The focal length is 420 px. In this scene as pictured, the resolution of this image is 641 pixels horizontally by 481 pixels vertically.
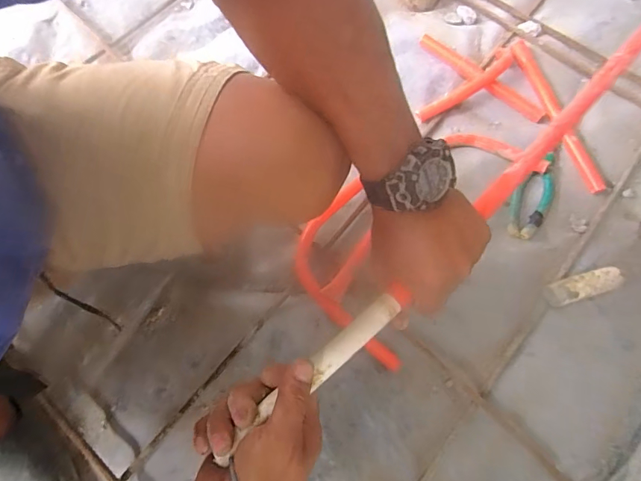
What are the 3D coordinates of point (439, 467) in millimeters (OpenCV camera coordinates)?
(152, 293, 554)

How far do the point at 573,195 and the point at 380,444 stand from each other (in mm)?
491

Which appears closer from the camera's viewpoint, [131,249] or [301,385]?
[301,385]

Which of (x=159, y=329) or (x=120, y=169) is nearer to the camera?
(x=120, y=169)

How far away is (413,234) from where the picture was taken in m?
0.352

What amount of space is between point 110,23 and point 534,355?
98.2 centimetres

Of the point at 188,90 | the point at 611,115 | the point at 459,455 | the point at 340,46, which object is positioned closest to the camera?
the point at 340,46

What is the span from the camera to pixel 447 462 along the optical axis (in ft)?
1.825

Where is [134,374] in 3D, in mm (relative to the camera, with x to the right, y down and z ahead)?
(-265, 191, 577)

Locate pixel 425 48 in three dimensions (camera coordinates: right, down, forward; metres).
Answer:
(0.193, -0.358, 0.796)

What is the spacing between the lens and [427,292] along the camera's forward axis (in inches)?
14.04

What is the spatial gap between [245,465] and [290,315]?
1.120ft

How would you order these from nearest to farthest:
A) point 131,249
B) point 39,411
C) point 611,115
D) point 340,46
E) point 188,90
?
point 340,46
point 188,90
point 131,249
point 39,411
point 611,115

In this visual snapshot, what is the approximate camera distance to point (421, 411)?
576 millimetres

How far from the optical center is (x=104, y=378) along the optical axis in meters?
0.571

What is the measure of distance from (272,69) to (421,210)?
15.7 cm

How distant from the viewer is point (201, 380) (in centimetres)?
57.7

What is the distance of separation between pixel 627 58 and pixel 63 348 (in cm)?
83.0

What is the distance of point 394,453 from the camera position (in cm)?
55.7

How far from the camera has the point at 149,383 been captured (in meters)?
0.575

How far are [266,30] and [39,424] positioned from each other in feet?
1.767

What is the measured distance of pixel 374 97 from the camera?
11.68 inches

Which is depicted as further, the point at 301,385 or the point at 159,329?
the point at 159,329
